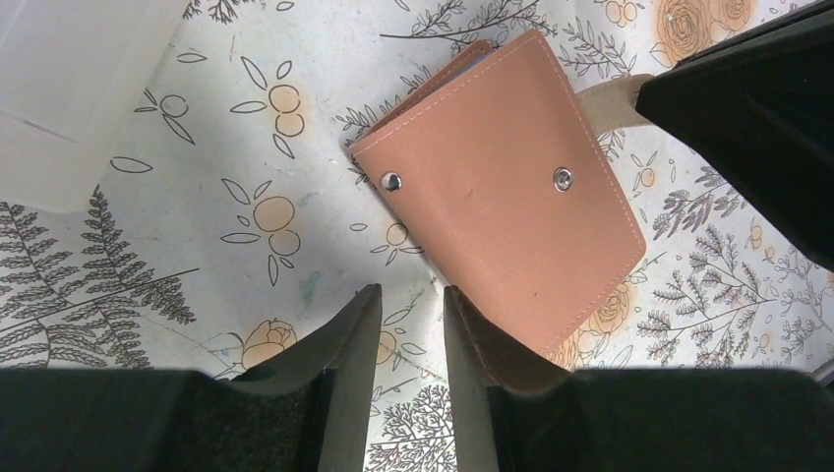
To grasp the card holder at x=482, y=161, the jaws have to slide right.
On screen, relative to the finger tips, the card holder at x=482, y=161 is higher.
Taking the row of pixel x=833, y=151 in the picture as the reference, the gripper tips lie below it.
